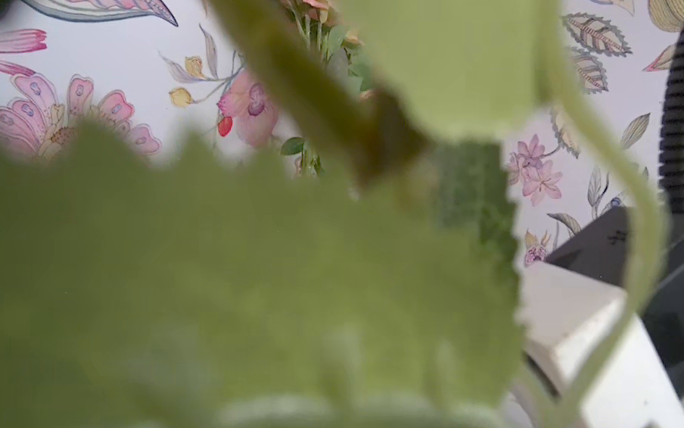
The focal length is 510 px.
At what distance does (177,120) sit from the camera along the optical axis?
53.2cm

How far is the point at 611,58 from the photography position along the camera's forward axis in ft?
2.185

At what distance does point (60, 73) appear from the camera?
1.451 ft

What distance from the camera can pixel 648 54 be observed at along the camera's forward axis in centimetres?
64.0

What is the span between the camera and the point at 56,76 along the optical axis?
440 millimetres

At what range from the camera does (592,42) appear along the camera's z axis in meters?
0.684

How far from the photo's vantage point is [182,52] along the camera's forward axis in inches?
20.21

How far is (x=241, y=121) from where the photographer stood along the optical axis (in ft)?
1.947
